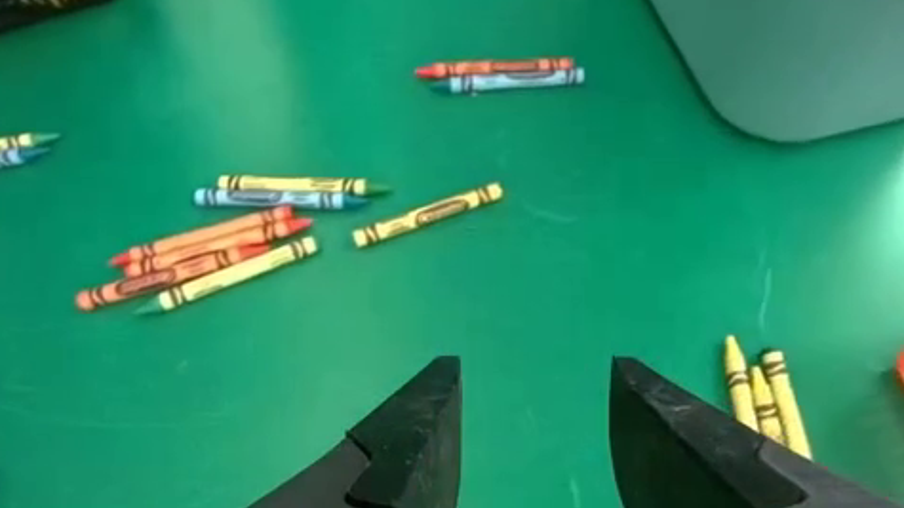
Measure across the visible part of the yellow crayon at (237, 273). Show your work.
True size ≈ 9.0 cm
Edge pixels: (137, 312), (315, 243)
Size in the image = √((315 − 137)² + (312 − 243)²) = 191 px
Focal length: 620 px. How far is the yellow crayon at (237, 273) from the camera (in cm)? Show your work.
Depth = focal length × true size ÷ size in the image = 620 × 9.0 ÷ 191 = 29.2 cm
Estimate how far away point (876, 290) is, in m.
0.304
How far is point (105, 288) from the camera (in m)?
0.297
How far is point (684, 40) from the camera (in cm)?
35.5
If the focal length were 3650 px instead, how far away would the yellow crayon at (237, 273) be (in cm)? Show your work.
Depth = focal length × true size ÷ size in the image = 3650 × 9.0 ÷ 191 = 172.0 cm
